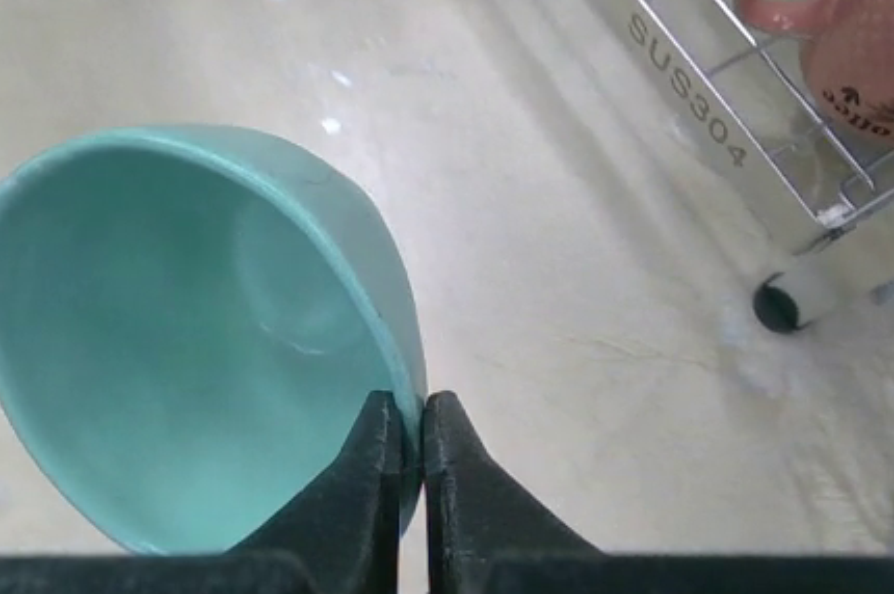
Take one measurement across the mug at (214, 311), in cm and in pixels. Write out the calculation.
Real size ≈ 8.1 cm
Endpoints: (5, 412), (385, 230)
Size in the image = √((385 − 5)² + (412 − 230)²) = 421 px
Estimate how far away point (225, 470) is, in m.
0.178
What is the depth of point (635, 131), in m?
0.338
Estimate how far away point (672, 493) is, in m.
0.308
